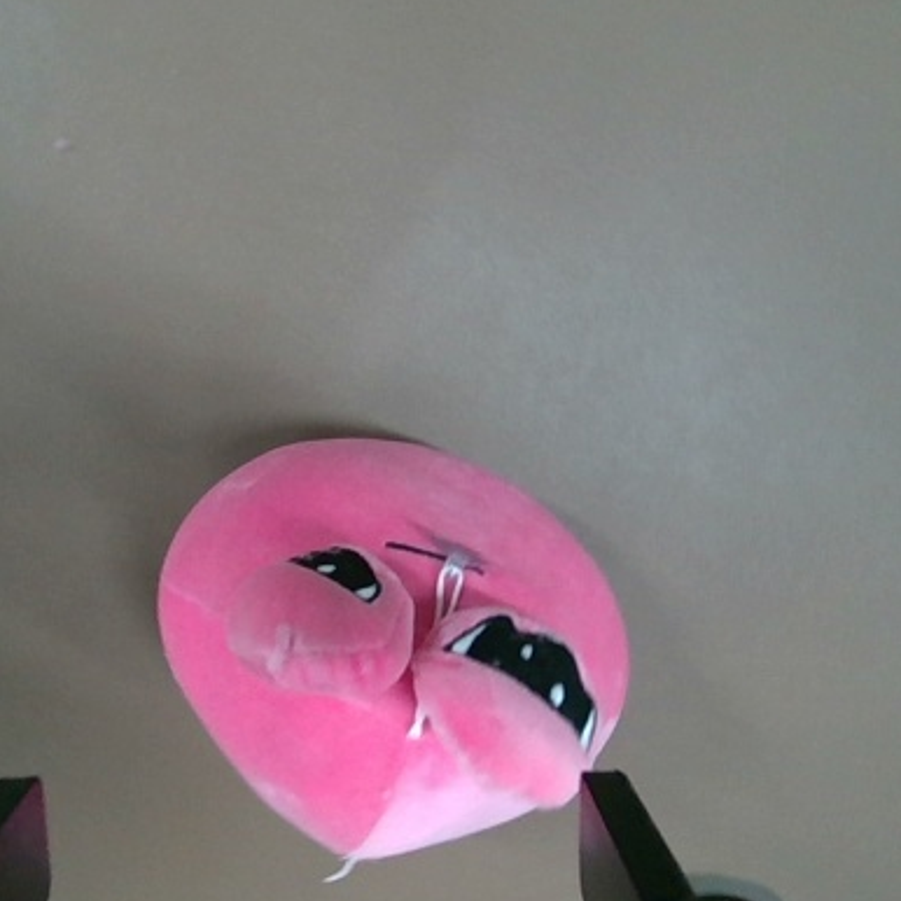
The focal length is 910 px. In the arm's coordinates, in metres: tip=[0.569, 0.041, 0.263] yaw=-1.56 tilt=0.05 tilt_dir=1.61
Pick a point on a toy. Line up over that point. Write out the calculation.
Toy: pixel (393, 643)
Spot straight below the gripper: (343, 666)
Error right in the picture: about 0.012 m
Error up in the picture: about 0.002 m
Picture right, in the arm's axes = (cos(yaw), sin(yaw)) = (cos(-1.56), sin(-1.56)) = (0.011, -1.000)
Picture up, in the arm's axes = (-sin(yaw), cos(yaw)) = (1.000, 0.011)
Move = error right * picture right + error up * picture up = 0.012 * (0.011, -1.000) + 0.002 * (1.000, 0.011) = (0.002, -0.012) m
Goal = tip + move = (0.569, 0.041) + (0.002, -0.012) = (0.571, 0.029) m
Distance to move = sqrt(0.002^2 + (-0.012)^2) = 0.012 m
Lined up before the move (within 0.02 m)? 0.012 < 0.02, so yes
